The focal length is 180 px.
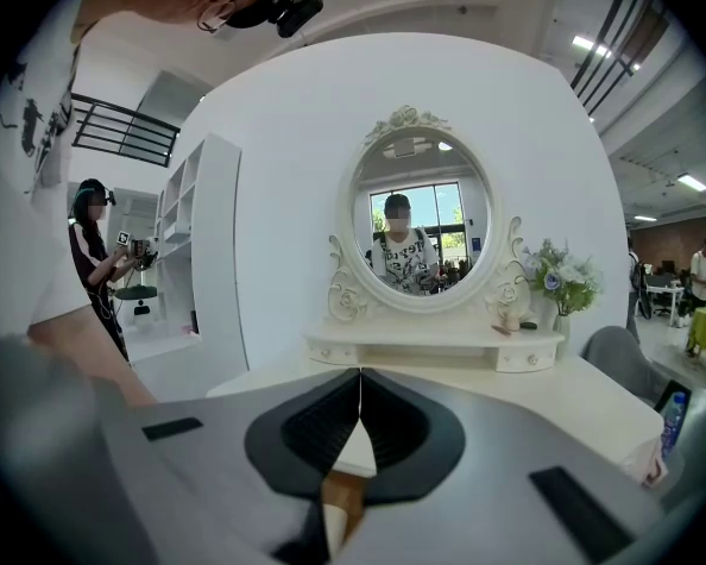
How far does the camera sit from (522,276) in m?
0.398

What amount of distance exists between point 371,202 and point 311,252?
29.3 centimetres

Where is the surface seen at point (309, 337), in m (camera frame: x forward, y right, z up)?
(0.551, -0.138, -0.174)

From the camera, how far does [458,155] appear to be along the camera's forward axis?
0.466 m

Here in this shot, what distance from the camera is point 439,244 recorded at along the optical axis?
53.2 cm

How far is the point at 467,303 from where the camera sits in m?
0.469

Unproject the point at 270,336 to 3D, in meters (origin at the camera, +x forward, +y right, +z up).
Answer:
(0.841, -0.413, -0.268)

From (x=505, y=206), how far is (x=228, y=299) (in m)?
1.275

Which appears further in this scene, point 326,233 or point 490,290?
point 326,233

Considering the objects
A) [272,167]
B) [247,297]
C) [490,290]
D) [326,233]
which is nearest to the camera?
[490,290]

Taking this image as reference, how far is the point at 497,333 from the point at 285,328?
79.9cm

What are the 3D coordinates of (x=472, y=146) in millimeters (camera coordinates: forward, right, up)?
(416, 374, 426)

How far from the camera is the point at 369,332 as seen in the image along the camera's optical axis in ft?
1.777

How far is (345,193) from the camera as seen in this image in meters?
0.592

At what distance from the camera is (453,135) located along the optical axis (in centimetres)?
43.1

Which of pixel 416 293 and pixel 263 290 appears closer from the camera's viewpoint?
pixel 416 293

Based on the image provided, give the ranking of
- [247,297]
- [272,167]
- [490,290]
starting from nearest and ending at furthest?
[490,290] < [272,167] < [247,297]

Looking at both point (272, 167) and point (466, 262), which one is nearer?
point (466, 262)

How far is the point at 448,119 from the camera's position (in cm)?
43.3

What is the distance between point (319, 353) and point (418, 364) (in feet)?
1.010

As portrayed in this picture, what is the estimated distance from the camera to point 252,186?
84.0 cm

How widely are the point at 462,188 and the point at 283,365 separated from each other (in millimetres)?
826

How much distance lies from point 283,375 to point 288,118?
1.179 m
